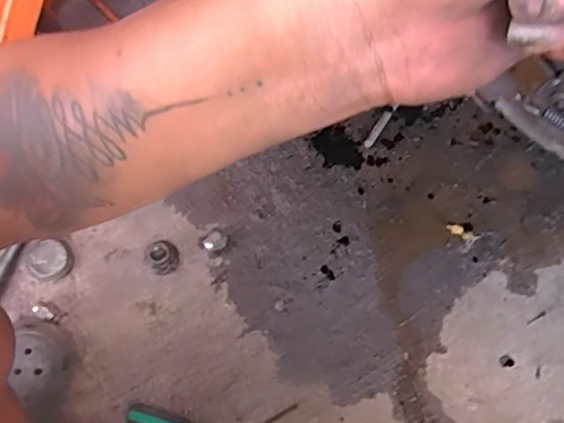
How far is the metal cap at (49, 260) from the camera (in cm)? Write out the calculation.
Edge pixels: (24, 259), (73, 259)
Physical size: about 5.8 cm
Size in pixels = 73 - 24 = 49 px
Focal length: about 570 px
Distance from the camera = focal length * physical size / size in pixels = 570 * 5.8 / 49 = 67.5 cm
